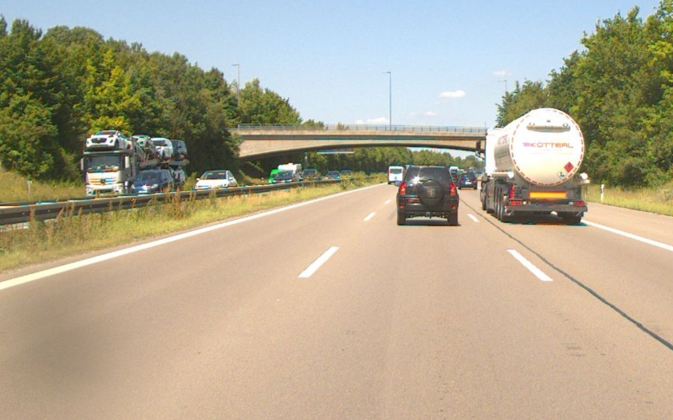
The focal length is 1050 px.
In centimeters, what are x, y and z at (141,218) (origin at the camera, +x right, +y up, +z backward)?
(-499, -19, -2779)

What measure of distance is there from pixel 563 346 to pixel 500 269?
23.8 ft

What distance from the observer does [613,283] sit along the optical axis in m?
14.6

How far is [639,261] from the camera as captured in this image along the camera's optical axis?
18.5 metres

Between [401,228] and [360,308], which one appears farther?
[401,228]

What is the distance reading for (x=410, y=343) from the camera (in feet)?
30.7

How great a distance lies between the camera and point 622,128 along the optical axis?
222 feet

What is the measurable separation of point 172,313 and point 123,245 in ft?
33.8

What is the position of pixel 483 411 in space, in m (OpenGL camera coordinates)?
(0.94, -1.23, -6.71)

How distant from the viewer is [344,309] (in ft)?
38.5

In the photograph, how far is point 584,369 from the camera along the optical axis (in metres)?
8.13

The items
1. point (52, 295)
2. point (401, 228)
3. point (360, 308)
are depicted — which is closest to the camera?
point (360, 308)

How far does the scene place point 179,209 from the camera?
100ft

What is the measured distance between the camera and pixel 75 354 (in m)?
9.02

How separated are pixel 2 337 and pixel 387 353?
3.58m

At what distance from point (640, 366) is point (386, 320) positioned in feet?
10.3

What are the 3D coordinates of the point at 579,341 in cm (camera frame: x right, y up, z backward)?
(222, -115, -952)

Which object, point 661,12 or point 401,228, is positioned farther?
point 661,12

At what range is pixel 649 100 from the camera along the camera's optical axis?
69426mm

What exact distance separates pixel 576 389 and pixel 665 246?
1604cm

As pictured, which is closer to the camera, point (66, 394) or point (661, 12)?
point (66, 394)

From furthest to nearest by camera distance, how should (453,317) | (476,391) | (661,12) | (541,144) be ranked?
(661,12)
(541,144)
(453,317)
(476,391)

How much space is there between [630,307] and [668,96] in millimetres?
55640
